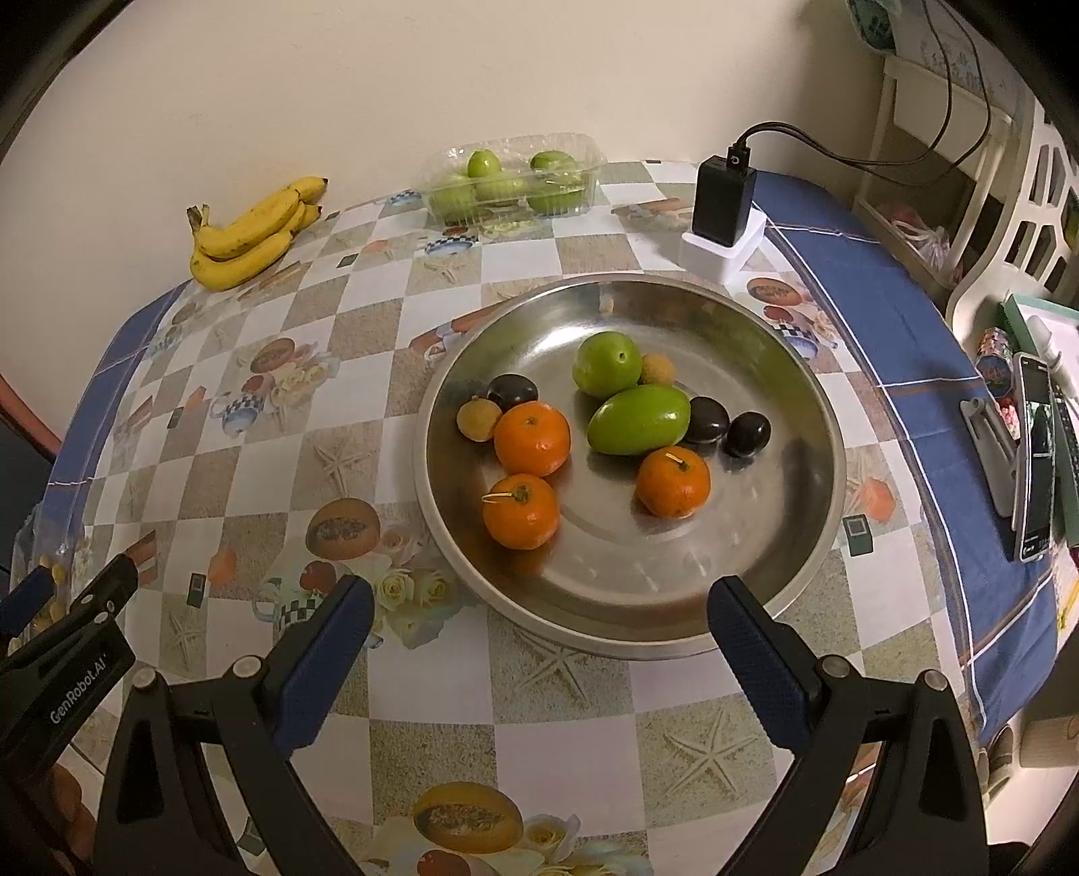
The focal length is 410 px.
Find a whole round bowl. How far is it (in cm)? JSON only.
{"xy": [624, 579], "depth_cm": 19.8}
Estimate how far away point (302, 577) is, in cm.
21.2
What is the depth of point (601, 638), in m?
0.157
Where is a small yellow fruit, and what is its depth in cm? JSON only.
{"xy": [477, 418], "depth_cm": 22.4}
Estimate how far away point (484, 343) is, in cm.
24.8
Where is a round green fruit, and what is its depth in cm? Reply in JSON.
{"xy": [608, 357], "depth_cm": 20.7}
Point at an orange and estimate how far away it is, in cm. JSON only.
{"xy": [530, 433], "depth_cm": 20.5}
